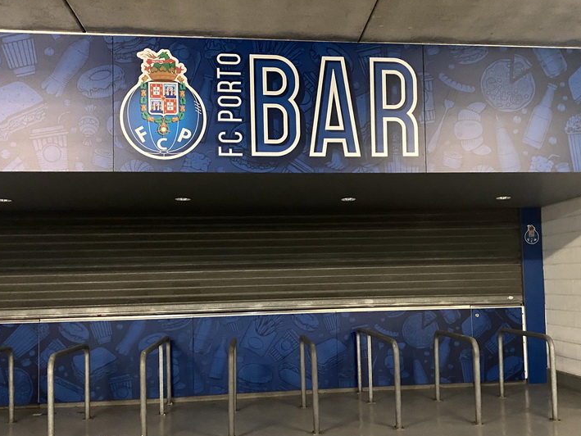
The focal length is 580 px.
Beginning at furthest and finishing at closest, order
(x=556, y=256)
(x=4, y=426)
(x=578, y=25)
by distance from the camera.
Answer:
(x=556, y=256)
(x=4, y=426)
(x=578, y=25)

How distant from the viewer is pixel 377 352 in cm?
594

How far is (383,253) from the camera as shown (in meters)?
6.15

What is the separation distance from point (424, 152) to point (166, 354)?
3.15 metres

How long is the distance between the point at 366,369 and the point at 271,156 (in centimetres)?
280

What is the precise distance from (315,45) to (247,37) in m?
0.49

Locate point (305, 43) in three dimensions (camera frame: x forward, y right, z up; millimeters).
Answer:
(4281, 112, 1253)

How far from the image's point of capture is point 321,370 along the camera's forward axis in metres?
5.90

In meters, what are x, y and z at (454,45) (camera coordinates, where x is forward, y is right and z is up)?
(4.35, 1.22, 1.28)

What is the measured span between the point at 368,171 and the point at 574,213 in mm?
2630

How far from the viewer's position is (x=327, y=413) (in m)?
4.94

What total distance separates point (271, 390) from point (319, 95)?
3.09 metres

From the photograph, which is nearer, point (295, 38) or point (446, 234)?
point (295, 38)

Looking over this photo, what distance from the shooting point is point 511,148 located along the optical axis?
4.30 m

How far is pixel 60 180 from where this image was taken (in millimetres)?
4343

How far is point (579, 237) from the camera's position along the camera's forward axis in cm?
548

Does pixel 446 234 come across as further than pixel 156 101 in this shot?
Yes

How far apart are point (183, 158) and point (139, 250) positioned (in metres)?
2.13

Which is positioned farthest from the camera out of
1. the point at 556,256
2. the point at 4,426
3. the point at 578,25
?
the point at 556,256

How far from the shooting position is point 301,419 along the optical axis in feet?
15.7

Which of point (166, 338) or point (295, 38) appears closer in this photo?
point (295, 38)

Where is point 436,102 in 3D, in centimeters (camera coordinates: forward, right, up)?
(431, 108, 85)

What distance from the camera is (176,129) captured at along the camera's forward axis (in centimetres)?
417
